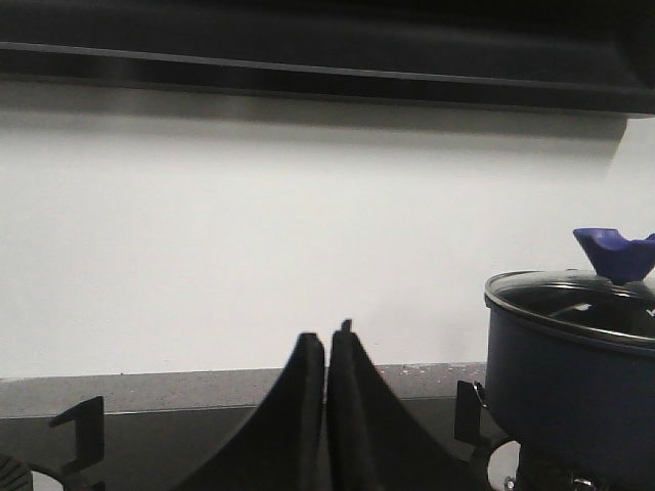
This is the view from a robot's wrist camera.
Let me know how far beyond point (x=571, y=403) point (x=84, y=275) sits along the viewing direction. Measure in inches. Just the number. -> 9
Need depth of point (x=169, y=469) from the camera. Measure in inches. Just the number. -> 15
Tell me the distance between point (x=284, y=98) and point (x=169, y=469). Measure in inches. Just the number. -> 14
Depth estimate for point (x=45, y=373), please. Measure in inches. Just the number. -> 21
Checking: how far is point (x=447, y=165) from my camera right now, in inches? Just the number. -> 23
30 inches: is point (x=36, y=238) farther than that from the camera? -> no
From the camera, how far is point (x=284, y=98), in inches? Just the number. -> 21
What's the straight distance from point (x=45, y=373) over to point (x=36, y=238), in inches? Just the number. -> 6
